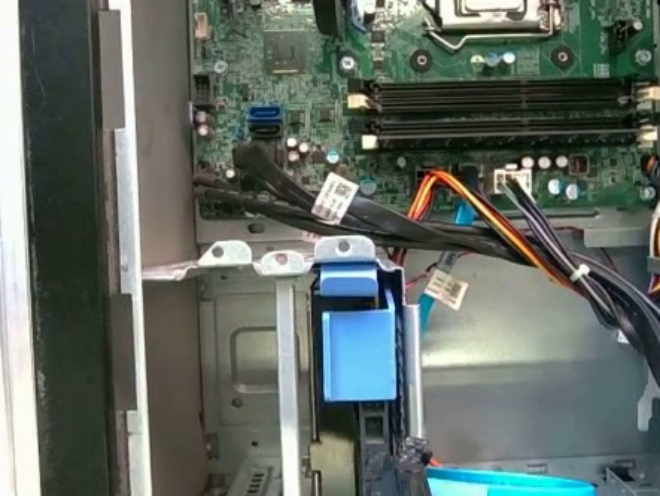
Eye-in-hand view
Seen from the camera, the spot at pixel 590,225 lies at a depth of 315mm.
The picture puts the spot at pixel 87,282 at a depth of 154mm.
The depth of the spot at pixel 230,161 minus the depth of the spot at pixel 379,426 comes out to 134mm.
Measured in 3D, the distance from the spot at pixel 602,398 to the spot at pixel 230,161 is 245mm.
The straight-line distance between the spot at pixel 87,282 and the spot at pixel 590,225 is 262mm.
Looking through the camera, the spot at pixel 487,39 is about 305mm away.
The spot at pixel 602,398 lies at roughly 326mm from the camera.
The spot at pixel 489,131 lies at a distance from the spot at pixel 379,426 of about 177mm.
